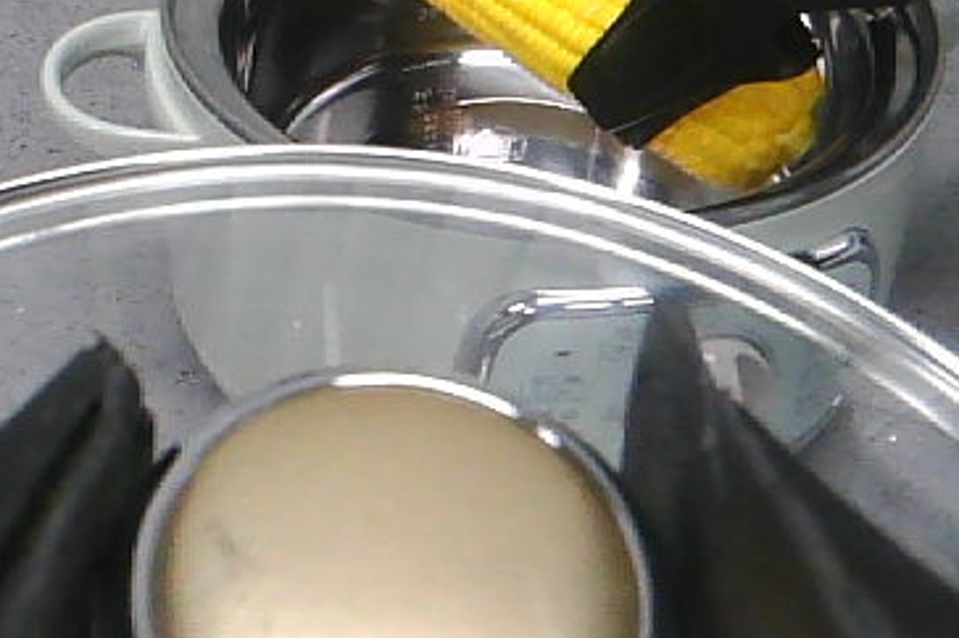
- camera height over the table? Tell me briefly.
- It's 0.336 m up.
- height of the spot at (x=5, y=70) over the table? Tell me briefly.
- Its height is 0.000 m.
